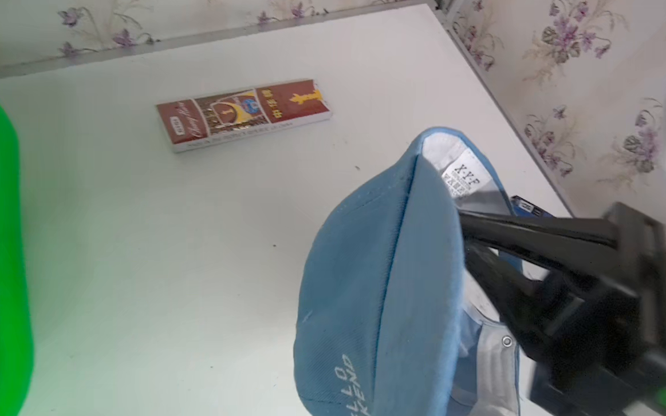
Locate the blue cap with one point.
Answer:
(355,299)

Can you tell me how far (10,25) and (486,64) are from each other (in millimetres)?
676

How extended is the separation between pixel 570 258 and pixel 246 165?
36.3 centimetres

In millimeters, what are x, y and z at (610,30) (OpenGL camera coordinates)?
(410, 245, -549)

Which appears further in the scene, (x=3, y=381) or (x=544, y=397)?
(x=3, y=381)

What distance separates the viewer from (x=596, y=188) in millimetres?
621

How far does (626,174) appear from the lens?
0.58m

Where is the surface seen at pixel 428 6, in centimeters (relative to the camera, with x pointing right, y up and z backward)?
(16.9, 32.3, -68.8)

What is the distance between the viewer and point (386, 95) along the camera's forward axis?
0.57m

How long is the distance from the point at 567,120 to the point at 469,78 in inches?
7.24

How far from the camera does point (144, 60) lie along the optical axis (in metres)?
0.48

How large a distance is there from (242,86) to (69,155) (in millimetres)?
193

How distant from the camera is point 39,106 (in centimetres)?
42.6

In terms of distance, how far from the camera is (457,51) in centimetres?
65.7

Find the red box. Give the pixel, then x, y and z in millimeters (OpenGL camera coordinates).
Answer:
[244,113], at (-96, 98, -468)

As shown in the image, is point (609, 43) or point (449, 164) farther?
point (609, 43)

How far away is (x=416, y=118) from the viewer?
56.5 cm

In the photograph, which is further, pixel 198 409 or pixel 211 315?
pixel 211 315

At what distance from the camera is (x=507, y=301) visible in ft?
0.62
